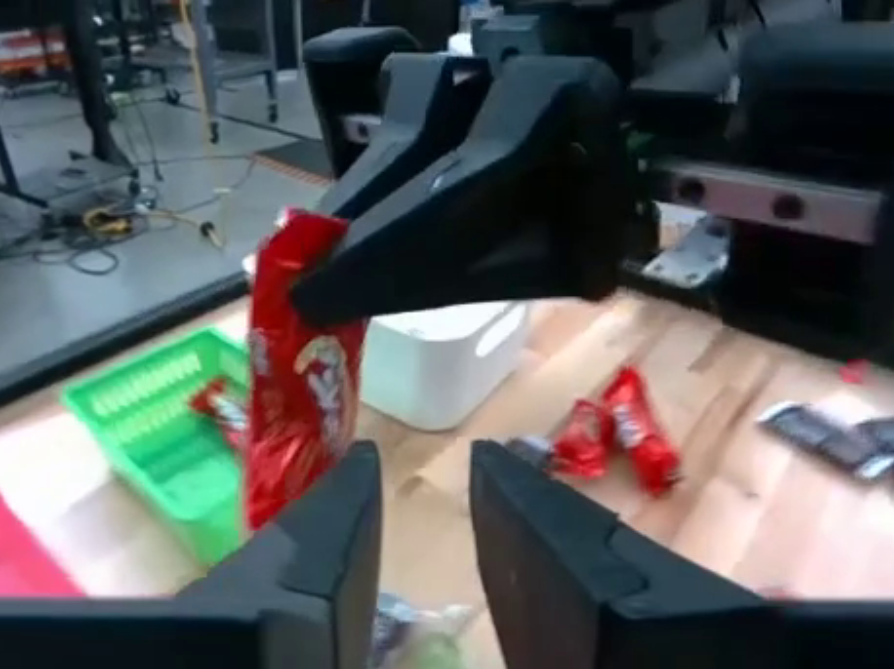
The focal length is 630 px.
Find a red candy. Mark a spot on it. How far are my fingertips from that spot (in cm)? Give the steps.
Where the fingertips would meet: pixel (427, 467), depth ≈ 11.0 cm
Red candy: pixel (643, 439), depth ≈ 39.8 cm
Forward = object depth - fingertip depth = 39.8 - 11.0 = 28.8 cm
Right of the fingertips ≈ 16.3 cm
Down from the fingertips ≈ 3.4 cm
Straight-line distance = sqrt(forward^2 + right^2 + down^2) = sqrt(28.8^2 + 16.3^2 + 3.4^2) = 33.3 cm
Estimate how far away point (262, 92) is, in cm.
505.4
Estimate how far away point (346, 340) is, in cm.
15.9
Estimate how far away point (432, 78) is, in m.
0.165
